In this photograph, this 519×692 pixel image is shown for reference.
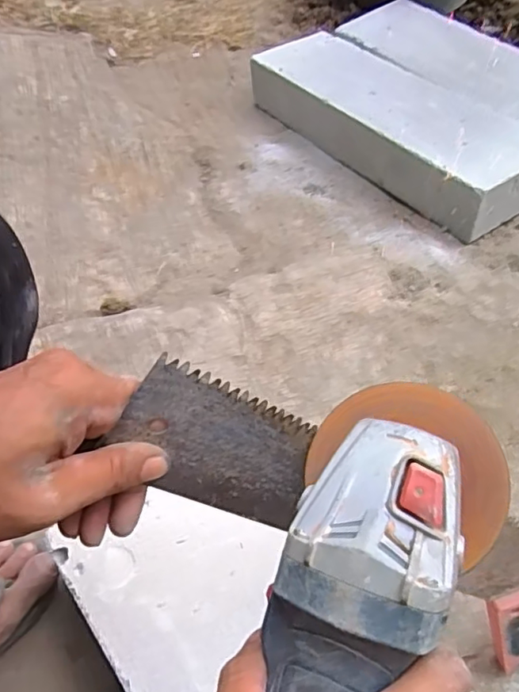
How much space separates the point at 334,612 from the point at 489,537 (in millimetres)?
103

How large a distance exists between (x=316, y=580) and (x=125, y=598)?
290mm

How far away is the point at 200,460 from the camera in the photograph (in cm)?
29.9

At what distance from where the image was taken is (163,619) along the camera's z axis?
440 mm

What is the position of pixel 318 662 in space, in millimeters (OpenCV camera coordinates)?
(23, 118, 210)

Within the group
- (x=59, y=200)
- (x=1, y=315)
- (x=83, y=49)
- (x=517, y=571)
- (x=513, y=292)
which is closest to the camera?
(x=1, y=315)

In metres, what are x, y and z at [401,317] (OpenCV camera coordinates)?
(0.195, -0.039, 0.761)

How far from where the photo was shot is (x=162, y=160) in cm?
104.0

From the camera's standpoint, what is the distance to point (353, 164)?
39.60 inches

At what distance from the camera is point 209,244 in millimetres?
906

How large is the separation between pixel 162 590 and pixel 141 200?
0.68 m

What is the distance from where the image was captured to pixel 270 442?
0.991 ft

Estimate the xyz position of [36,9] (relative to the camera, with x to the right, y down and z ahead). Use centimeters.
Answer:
(-52.7, -79.6, 136.0)

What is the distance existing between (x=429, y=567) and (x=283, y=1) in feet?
5.07

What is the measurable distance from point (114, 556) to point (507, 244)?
2.370ft

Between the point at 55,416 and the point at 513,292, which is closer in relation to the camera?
the point at 55,416

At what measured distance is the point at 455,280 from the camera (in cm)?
79.8

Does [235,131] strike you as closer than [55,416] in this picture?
No

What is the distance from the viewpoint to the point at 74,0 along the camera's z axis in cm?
141.4

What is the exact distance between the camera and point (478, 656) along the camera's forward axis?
1.677 ft

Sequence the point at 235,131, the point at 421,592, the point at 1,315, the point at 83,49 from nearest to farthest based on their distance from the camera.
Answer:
1. the point at 421,592
2. the point at 1,315
3. the point at 235,131
4. the point at 83,49

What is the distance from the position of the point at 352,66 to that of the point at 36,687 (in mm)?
1057

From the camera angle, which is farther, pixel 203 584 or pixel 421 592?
pixel 203 584
